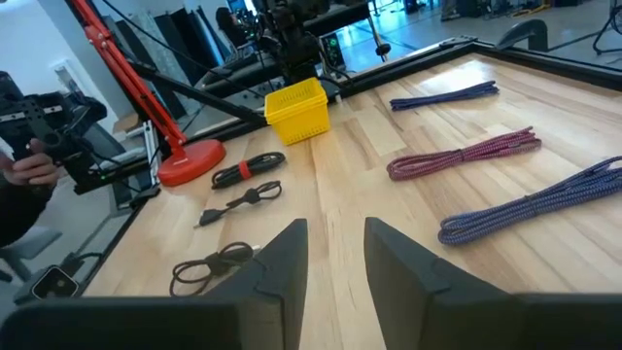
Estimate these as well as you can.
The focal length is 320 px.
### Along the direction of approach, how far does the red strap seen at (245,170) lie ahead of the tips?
392 mm in the pointing direction.

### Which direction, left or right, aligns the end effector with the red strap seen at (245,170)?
Left, that's it.

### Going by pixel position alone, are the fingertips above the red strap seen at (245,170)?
No.

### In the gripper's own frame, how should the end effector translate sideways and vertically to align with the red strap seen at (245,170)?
Go 115 mm left and 117 mm down.

